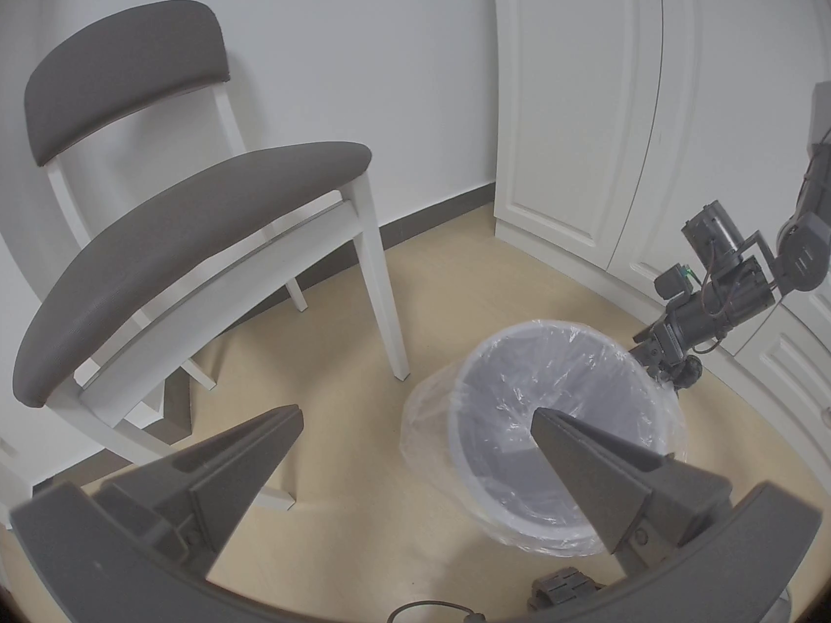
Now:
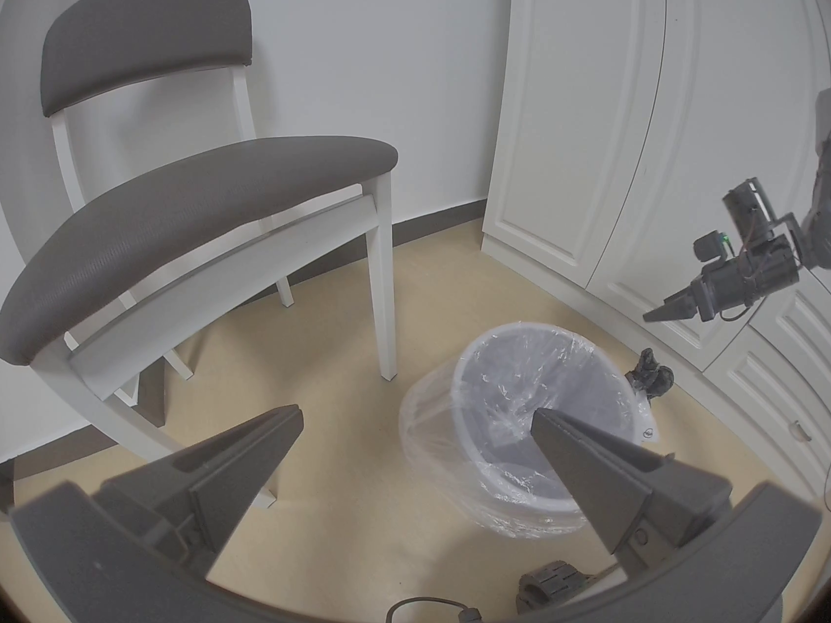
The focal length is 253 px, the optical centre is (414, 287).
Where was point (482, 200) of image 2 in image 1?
[491, 183]
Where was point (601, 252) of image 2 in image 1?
[620, 230]
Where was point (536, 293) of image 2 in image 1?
[555, 278]
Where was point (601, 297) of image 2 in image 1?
[622, 279]
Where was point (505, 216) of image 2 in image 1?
[516, 200]
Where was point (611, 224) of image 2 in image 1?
[628, 199]
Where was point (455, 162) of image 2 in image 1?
[460, 147]
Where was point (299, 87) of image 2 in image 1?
[285, 93]
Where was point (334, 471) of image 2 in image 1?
[349, 473]
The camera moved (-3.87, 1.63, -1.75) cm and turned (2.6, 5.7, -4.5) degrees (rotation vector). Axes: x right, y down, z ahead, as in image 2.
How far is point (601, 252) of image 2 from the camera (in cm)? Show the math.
In image 1: (620, 230)
Lens distortion: too large to triangulate
Estimated depth: about 56.0 cm
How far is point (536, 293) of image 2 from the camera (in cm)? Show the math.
In image 1: (555, 278)
Lens distortion: too large to triangulate
Estimated depth: about 75.6 cm
